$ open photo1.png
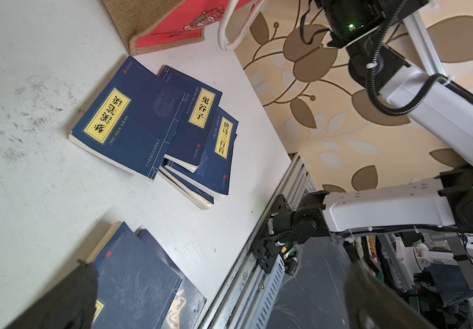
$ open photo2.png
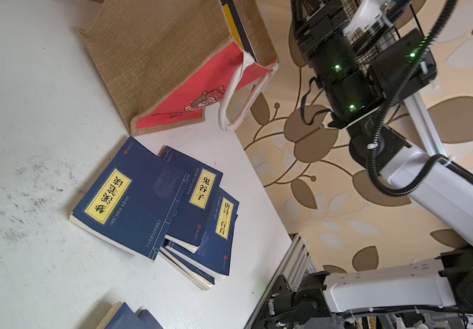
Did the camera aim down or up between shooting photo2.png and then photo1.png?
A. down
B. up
A

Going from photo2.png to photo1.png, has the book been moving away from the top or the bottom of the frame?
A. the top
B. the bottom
B

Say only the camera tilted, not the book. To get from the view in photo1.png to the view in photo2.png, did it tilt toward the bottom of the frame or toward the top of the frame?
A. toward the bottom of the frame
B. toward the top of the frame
B

